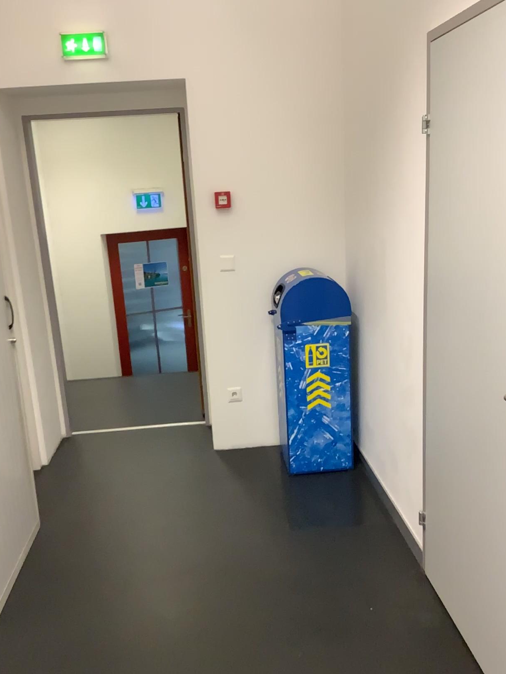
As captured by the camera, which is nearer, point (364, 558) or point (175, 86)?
point (364, 558)

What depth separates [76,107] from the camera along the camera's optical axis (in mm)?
3845

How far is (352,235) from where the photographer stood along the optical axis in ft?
11.8

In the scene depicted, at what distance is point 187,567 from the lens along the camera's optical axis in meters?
2.82

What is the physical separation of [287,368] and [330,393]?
0.86 feet

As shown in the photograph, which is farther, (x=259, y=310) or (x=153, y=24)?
(x=259, y=310)

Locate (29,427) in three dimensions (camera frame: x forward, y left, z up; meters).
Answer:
(3.25, 1.10, -0.45)

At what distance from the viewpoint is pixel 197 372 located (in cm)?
401

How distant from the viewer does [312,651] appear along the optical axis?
228 centimetres

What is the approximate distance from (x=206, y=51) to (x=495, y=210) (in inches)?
88.3

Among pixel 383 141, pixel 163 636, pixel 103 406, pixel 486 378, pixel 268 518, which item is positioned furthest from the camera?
pixel 103 406

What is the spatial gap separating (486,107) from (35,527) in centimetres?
262

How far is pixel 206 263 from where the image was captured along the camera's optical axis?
3.76m

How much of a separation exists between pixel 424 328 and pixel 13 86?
8.18 feet

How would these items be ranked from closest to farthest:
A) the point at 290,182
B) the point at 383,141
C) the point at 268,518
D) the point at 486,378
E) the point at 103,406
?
the point at 486,378, the point at 383,141, the point at 268,518, the point at 290,182, the point at 103,406

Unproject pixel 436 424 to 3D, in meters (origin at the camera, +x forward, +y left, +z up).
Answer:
(2.42, -0.67, -0.32)

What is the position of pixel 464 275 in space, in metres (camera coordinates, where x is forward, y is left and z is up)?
(2.06, -0.65, 0.19)

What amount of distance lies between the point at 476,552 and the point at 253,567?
1036mm

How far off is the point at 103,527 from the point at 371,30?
2.58m

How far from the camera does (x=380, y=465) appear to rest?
10.8ft

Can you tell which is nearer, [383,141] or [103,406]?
[383,141]

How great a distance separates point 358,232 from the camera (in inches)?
137

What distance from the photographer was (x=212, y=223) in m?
3.72
